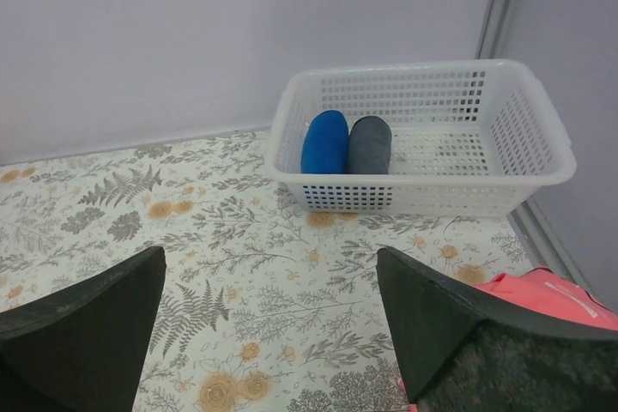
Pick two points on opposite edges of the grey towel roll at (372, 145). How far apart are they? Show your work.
True size ≈ 5.9 cm
Endpoints: (349, 143), (391, 148)
Apparent size = sqrt((391 - 349)^2 + (148 - 143)^2) = 42 px
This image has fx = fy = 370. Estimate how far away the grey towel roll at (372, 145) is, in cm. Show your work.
Distance from the camera = focal length * true size / apparent size = 370 * 5.9 / 42 = 52.0 cm
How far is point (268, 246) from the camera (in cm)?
52.0
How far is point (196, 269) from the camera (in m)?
0.516
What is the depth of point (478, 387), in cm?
7.7
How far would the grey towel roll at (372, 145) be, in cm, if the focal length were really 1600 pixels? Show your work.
Distance from the camera = focal length * true size / apparent size = 1600 * 5.9 / 42 = 224.8 cm
